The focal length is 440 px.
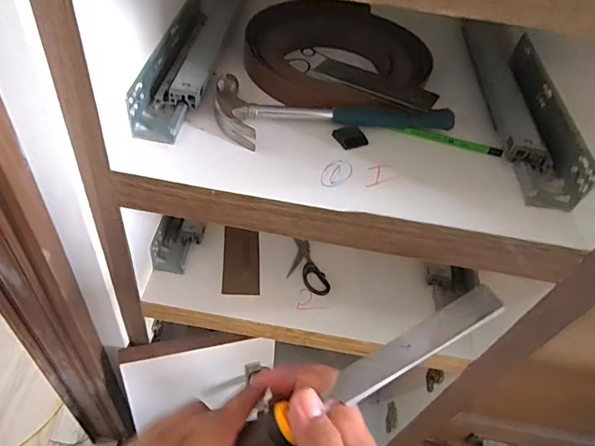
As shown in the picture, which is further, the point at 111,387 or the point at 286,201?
the point at 111,387

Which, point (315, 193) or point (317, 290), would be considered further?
point (317, 290)

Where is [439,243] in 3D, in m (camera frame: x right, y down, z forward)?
(0.127, 0.019, 0.411)

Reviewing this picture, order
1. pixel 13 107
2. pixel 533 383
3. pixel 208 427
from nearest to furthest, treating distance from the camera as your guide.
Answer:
pixel 208 427, pixel 13 107, pixel 533 383

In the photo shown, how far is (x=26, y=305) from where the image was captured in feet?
1.652

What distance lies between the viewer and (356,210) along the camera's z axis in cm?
39.1

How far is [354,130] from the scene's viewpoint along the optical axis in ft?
1.529

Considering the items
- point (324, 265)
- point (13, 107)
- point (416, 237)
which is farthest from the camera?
point (324, 265)

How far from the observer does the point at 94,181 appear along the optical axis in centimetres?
39.1

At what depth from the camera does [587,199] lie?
42.4cm

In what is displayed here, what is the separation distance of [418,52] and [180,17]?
0.932 feet

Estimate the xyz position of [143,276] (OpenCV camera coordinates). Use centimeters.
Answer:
(-19.4, 6.7, 53.8)

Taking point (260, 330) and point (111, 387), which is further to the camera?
point (111, 387)

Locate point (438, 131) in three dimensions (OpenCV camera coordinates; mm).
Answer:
(147, -95, 479)

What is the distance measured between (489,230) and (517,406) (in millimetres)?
690

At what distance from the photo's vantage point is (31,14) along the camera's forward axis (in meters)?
0.281

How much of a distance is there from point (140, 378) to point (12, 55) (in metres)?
0.461

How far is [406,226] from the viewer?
0.398m

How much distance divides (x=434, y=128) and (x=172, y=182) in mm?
278

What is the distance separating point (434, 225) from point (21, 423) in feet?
3.002

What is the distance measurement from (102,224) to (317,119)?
0.806ft

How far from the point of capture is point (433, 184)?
0.433 m

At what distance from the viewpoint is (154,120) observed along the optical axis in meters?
0.434
